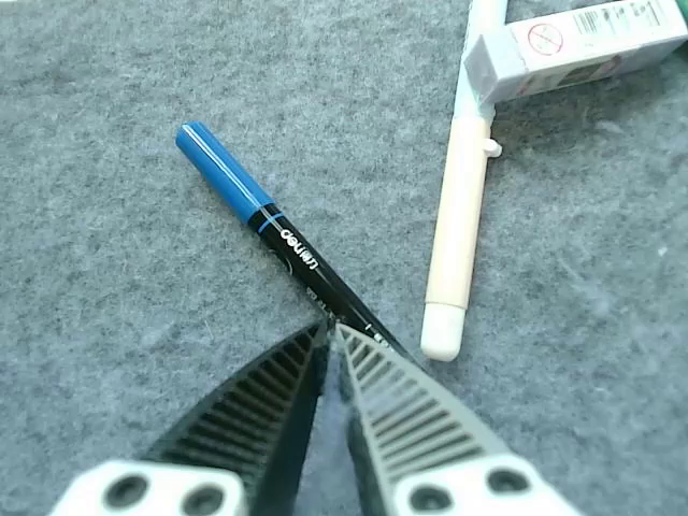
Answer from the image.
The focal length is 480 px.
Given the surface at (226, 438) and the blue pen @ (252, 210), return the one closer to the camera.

surface at (226, 438)

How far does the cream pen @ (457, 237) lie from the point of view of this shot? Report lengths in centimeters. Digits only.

14.2

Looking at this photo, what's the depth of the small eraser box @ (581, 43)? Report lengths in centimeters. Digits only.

14.1

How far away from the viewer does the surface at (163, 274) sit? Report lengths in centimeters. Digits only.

16.2

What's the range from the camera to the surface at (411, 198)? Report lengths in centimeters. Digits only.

15.5

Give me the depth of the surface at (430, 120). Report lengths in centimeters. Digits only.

16.0

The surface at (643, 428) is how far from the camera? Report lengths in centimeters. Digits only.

13.0

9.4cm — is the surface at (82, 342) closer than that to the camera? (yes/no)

no

